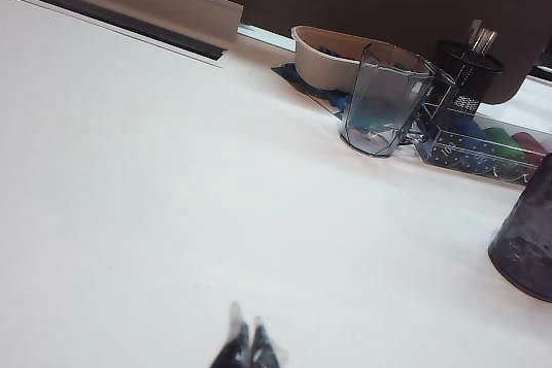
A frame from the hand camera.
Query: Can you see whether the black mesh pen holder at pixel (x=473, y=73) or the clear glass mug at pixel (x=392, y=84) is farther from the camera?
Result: The black mesh pen holder.
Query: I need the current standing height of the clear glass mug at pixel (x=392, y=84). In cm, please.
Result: Approx. 9.8 cm.
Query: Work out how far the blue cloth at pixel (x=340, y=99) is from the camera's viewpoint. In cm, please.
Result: Approx. 58.6 cm.
